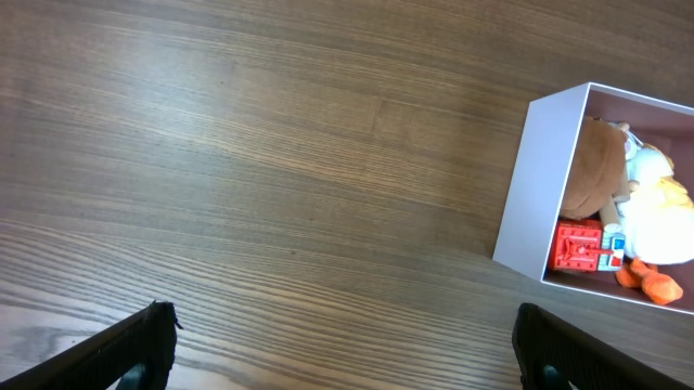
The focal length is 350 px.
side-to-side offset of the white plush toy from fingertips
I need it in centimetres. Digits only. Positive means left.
-32.4
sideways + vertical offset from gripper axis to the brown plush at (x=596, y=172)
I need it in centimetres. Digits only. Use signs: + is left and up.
(-23.6, -5.4)
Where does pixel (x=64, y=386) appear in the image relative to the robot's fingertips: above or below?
below
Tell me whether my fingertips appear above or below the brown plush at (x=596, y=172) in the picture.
below
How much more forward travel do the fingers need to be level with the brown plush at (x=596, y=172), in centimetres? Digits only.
23.6
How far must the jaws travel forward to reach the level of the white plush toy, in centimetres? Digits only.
24.9
